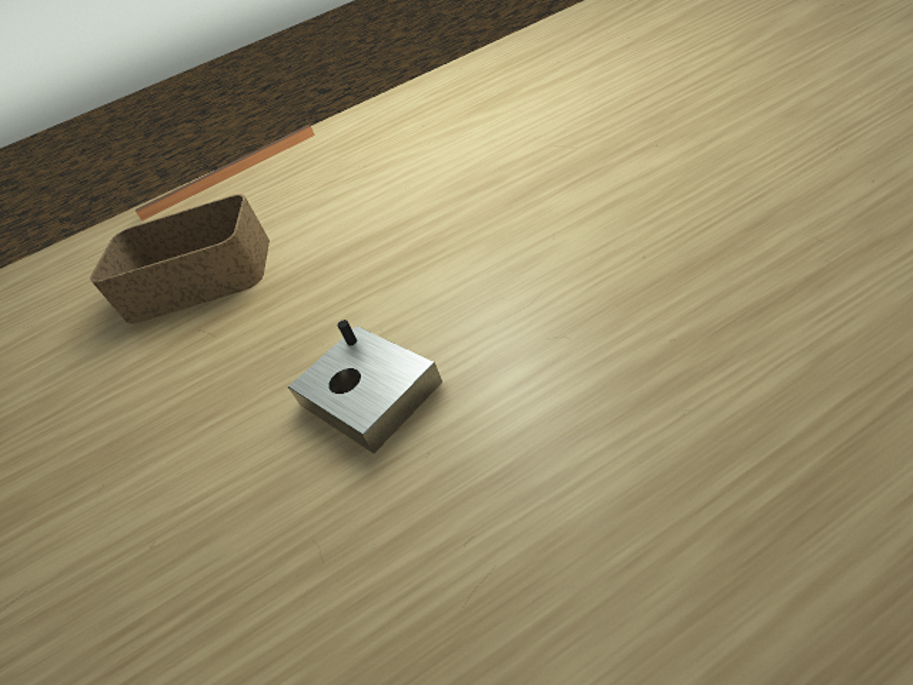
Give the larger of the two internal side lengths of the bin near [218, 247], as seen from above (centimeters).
13
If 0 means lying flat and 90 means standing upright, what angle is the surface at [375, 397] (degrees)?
0
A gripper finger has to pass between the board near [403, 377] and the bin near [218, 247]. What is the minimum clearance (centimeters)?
16
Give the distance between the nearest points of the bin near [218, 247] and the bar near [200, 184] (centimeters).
13
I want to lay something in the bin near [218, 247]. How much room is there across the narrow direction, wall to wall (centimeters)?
8
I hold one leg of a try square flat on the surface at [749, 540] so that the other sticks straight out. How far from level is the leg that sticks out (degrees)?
90
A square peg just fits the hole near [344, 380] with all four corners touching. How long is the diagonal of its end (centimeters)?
2
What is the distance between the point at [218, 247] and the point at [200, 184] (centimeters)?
26
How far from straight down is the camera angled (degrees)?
48
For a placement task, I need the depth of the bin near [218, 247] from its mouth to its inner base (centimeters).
5
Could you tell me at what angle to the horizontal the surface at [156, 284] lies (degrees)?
90
